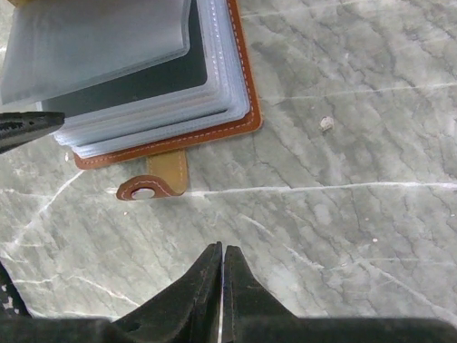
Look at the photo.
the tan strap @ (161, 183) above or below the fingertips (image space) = above
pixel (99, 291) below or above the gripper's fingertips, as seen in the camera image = below
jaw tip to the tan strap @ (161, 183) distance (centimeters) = 5
